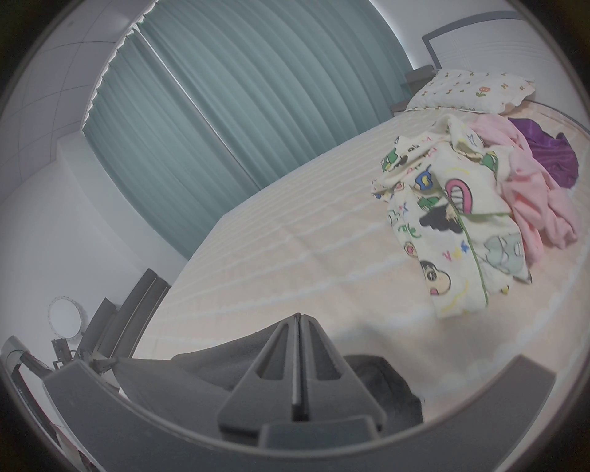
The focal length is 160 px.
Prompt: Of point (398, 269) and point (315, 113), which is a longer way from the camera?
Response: Point (315, 113) is the farther one.

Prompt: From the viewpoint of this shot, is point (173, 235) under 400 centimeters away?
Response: yes

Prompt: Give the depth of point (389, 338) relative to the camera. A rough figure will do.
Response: 13 centimeters.

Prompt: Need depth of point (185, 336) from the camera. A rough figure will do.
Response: 31 centimeters from the camera.

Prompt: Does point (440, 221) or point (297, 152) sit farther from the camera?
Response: Point (297, 152), it's more distant.

